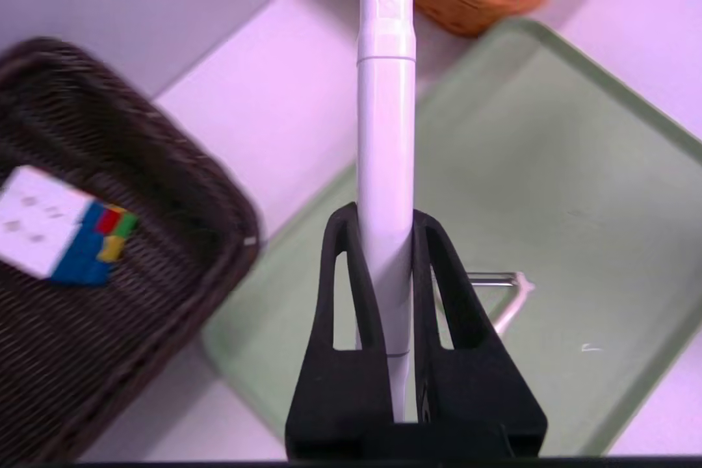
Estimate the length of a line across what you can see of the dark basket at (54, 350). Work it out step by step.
Real size ≈ 20.4 cm
Edges: (98, 62), (98, 435)
Apparent size = 435 - 62 = 373 px
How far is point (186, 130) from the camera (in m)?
0.36
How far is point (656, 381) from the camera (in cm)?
29.2
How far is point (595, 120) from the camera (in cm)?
34.6
